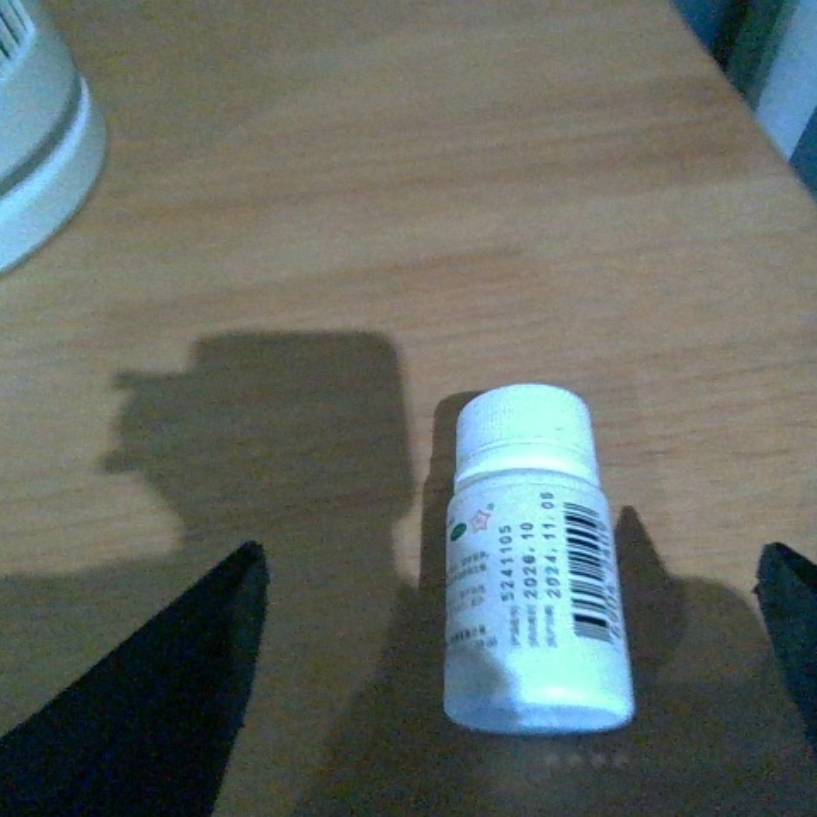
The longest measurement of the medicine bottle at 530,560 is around 0.063 m.
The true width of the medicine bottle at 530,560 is 0.029 m.
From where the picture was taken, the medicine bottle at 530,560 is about 0.111 m away.
